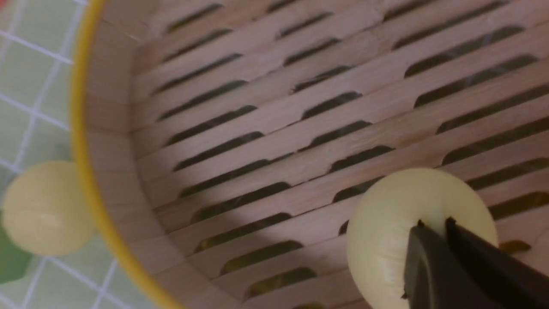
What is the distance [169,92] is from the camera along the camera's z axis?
0.672ft

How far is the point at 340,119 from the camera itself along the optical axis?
18.2 cm

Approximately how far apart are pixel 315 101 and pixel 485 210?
3.47 inches

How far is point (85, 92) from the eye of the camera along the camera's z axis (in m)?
0.18

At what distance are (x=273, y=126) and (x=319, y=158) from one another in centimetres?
2.8

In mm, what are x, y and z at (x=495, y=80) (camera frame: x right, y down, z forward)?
(90, -34, 166)

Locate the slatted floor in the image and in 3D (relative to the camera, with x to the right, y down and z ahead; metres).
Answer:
[266, 129], at (-0.008, -0.016, 0.191)

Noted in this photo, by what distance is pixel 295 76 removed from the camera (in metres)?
0.19

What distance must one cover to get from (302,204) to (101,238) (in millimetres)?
135

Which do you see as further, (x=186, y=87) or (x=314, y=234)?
(x=186, y=87)

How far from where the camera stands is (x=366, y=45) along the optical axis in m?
0.18

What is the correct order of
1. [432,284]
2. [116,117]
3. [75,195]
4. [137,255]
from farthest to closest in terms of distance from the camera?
[75,195]
[116,117]
[137,255]
[432,284]

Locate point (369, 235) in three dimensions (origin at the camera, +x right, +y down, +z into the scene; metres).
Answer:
(0.029, 0.025, 0.129)

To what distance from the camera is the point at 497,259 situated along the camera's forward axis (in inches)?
3.53

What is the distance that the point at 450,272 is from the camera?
0.287ft

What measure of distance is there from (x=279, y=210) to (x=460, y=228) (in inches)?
3.76

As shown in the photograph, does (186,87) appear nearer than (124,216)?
No

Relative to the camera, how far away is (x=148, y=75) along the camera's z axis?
0.680ft
